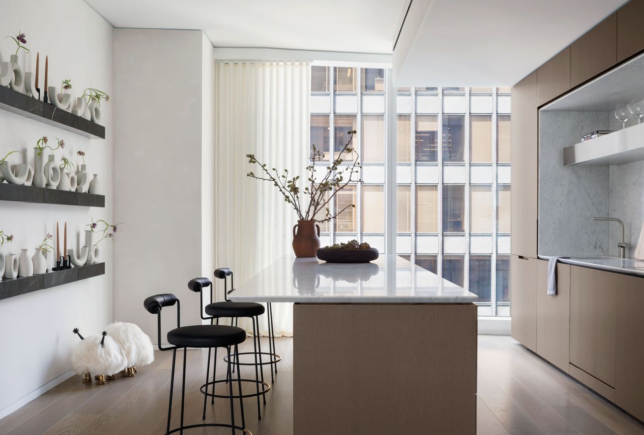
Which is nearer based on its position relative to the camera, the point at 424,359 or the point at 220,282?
the point at 424,359

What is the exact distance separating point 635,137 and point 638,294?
985 millimetres

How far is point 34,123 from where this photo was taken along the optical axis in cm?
347

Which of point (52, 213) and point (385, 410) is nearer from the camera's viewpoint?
point (385, 410)

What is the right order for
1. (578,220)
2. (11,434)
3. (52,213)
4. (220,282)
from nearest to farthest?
(11,434)
(52,213)
(578,220)
(220,282)

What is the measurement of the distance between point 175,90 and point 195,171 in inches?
29.2

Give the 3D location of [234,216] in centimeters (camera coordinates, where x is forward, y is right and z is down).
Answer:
(541, -87, -1)

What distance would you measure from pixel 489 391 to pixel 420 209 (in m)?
2.29

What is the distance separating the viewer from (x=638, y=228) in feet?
13.3

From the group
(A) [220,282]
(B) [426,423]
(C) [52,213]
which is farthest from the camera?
(A) [220,282]

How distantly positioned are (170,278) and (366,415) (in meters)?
3.19

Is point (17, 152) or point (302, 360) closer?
point (302, 360)

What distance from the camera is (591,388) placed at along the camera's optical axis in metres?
3.55

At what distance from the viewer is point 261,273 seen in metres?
2.74

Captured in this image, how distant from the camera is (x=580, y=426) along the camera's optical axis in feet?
9.74

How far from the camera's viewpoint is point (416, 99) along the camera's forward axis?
5.55 meters

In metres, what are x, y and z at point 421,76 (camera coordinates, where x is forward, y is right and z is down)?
(4.62, 0.85, -1.19)

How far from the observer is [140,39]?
15.8 feet

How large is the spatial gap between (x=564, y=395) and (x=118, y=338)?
3.07 meters

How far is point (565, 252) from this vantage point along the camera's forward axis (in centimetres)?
443

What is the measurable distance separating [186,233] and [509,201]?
3187 millimetres

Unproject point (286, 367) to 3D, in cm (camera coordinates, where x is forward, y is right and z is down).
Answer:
(418, -27, 115)

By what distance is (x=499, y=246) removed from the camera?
552cm
